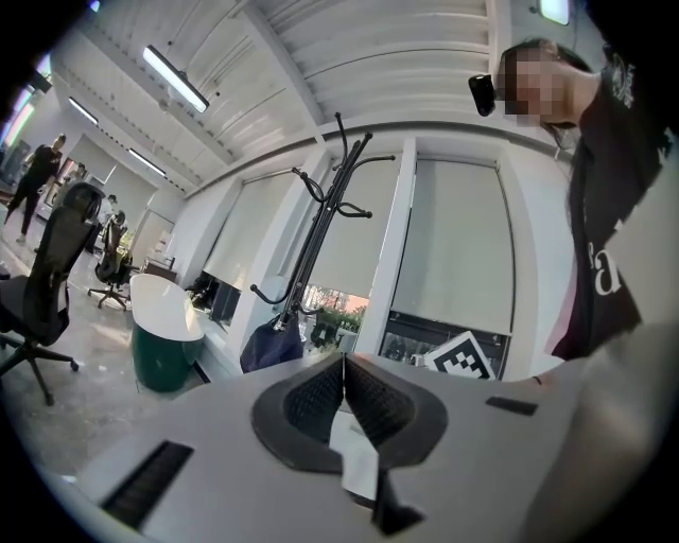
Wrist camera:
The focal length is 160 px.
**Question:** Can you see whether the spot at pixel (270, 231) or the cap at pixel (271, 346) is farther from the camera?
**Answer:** The farther one is the spot at pixel (270, 231).

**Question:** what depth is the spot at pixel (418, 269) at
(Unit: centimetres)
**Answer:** Roughly 97.8 centimetres.

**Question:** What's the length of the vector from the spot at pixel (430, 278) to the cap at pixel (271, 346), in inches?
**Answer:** Close to 37.6 inches.

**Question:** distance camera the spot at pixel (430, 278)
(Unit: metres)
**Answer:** 0.933 metres, roughly.

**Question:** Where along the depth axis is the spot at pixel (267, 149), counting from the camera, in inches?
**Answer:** The spot at pixel (267, 149) sits about 72.7 inches away.

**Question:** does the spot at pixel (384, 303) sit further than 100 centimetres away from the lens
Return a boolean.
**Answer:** false

